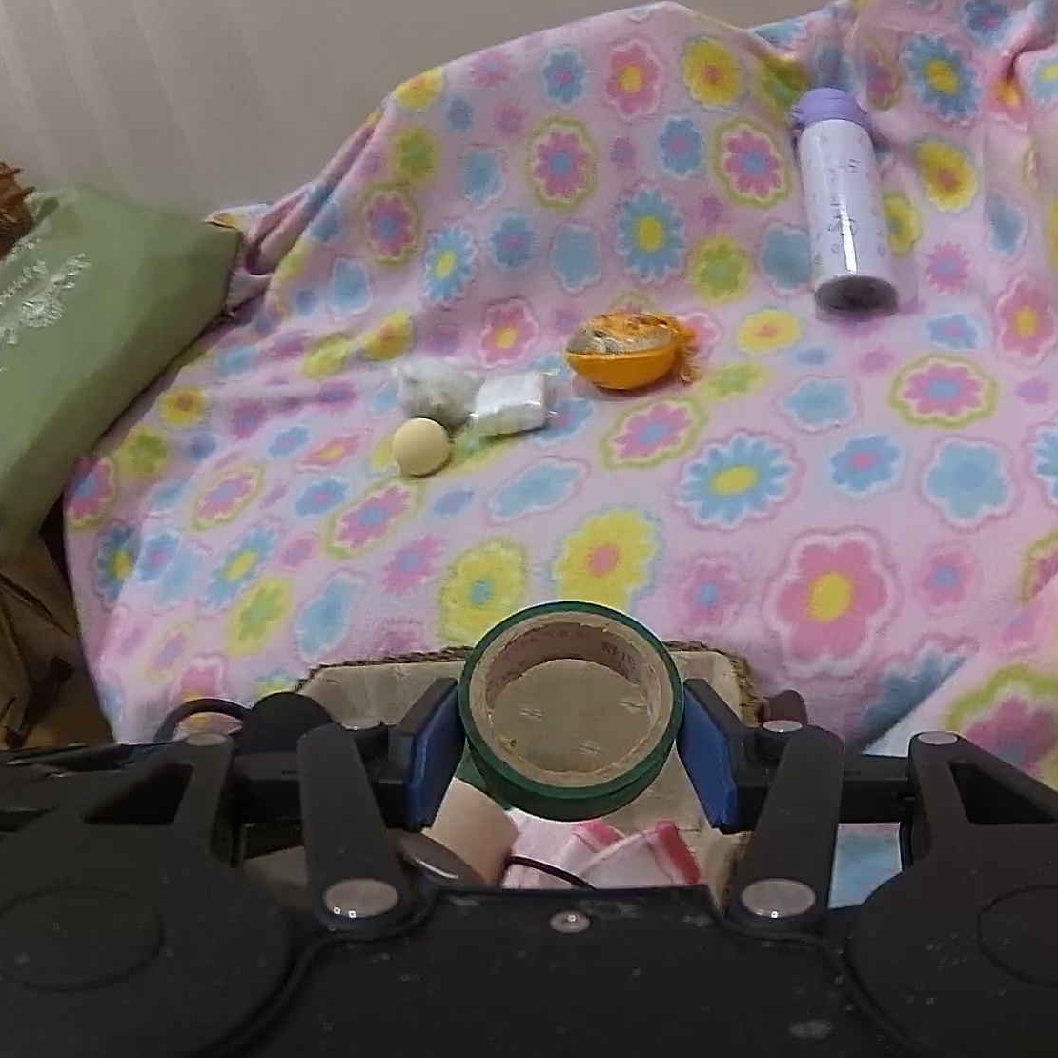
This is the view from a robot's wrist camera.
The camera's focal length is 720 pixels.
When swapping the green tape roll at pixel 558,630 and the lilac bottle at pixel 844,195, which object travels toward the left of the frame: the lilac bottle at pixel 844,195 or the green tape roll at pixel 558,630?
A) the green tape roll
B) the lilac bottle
B
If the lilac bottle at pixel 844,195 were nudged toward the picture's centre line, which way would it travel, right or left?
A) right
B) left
B
